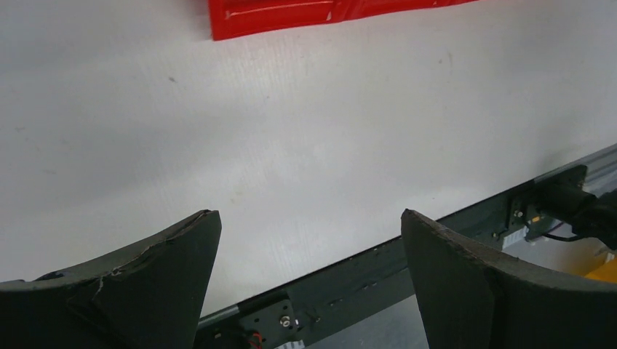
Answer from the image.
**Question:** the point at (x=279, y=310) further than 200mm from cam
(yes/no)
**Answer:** yes

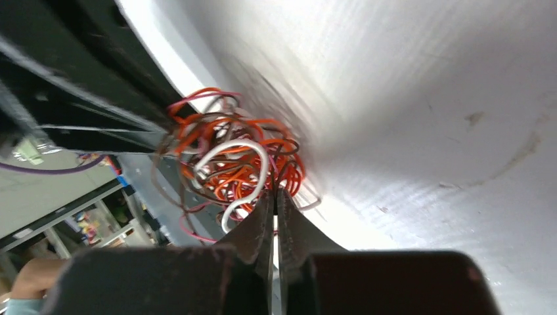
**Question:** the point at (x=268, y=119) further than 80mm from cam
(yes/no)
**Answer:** yes

